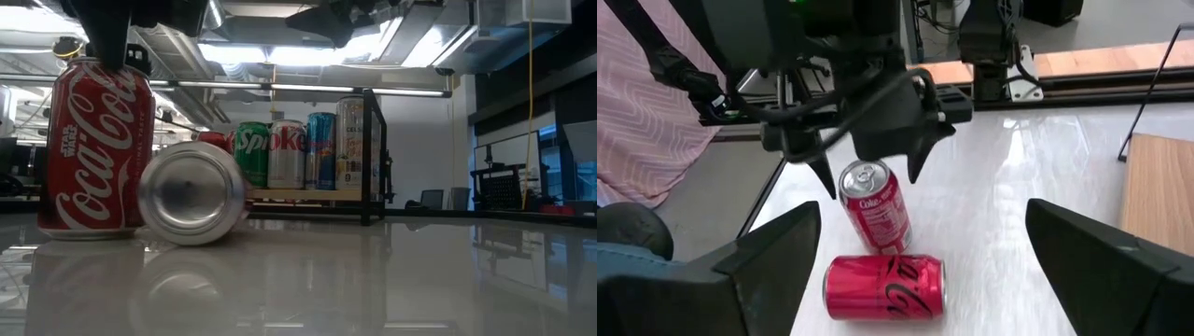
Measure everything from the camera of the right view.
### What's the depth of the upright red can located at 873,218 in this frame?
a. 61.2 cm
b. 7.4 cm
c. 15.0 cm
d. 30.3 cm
d

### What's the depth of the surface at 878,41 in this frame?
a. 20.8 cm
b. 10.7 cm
a

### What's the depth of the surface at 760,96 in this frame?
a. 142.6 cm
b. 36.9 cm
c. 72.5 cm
c

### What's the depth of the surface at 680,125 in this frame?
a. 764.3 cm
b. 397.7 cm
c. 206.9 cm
c

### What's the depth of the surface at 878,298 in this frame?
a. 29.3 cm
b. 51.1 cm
a

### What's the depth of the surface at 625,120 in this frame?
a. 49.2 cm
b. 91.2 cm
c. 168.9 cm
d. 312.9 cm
c

